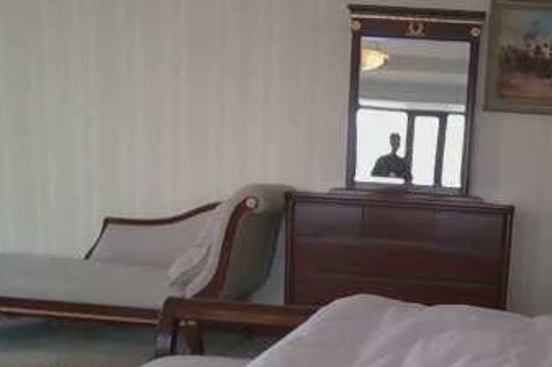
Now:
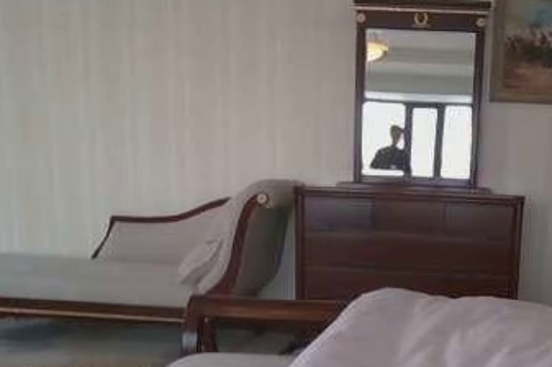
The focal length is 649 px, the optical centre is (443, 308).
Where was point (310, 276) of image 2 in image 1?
[299, 281]
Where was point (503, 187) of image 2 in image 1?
[494, 196]
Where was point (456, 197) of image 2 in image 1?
[445, 205]
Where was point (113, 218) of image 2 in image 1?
[107, 220]
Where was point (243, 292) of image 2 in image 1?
[231, 296]
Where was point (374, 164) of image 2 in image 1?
[373, 172]
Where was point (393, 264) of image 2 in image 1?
[382, 271]
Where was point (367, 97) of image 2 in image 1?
[361, 104]
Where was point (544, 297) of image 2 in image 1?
[533, 306]
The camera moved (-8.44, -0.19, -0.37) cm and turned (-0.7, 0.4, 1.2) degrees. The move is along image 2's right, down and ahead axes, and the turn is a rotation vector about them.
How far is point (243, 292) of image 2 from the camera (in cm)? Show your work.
In image 1: (231, 296)
Lens distortion: small
Corrected for the turn = (231, 296) rotated by (0.7, -0.4, -1.2) degrees = (226, 293)
Disparity in x = 226 − 243 = -17 px
Pixels from centre = 226 − 443 = -217 px
Depth = (focal length × move right − pixels from centre × move ahead) ÷ disparity = (649 × (-8.44) − (-217) × (-0.37)) ÷ (-17) = (-5477.56 − 80.29) ÷ (-17) = -5557.85 ÷ (-17) = 326.9 cm
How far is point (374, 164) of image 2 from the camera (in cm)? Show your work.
In image 1: (373, 172)
Lens distortion: small
Corrected for the turn = (373, 172) rotated by (0.7, -0.4, -1.2) degrees = (365, 165)
Disparity in x = 365 − 374 = -9 px, too small to triangulate
Depth by eye ≈ 361.9 cm
